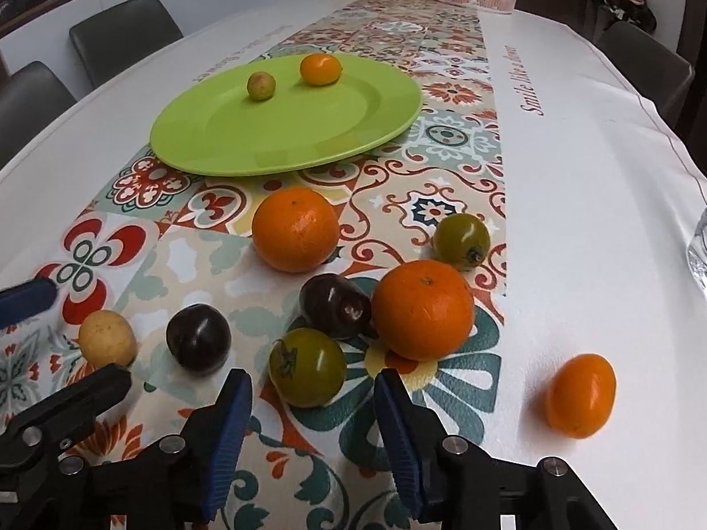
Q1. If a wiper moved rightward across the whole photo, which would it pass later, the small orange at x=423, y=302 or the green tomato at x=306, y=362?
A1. The small orange

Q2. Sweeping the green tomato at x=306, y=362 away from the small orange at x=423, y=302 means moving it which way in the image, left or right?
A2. Left

